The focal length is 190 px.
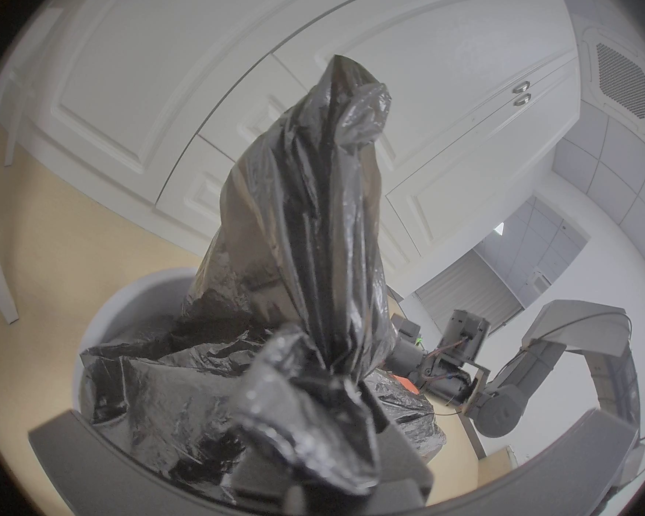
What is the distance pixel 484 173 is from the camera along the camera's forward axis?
49.0 cm

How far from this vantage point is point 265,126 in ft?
0.967

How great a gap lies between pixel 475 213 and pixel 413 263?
33.9 centimetres

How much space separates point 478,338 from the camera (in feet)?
0.568

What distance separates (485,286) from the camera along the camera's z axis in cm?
423.5

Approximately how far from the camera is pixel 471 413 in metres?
0.139

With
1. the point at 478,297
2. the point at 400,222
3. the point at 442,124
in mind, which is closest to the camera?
the point at 442,124

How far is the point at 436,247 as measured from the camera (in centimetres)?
71.1

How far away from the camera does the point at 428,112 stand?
0.329 metres

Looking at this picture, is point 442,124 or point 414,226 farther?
point 414,226

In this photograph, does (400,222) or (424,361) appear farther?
(400,222)

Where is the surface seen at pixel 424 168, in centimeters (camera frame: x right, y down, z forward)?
(26.8, -24.0, 43.8)

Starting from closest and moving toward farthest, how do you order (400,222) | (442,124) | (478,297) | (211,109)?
(211,109)
(442,124)
(400,222)
(478,297)

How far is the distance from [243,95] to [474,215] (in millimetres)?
849

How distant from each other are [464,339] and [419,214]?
465 mm

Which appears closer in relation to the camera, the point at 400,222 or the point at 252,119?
the point at 252,119

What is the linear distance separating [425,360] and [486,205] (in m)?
0.770

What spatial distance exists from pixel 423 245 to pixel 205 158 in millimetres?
724

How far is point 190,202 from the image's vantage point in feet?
1.149

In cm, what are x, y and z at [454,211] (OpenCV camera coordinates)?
(47.1, -17.3, 58.7)

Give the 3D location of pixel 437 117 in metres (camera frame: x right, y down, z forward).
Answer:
(0.266, -0.333, 0.341)

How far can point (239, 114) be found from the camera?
26.8cm

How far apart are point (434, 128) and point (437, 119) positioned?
2.3cm
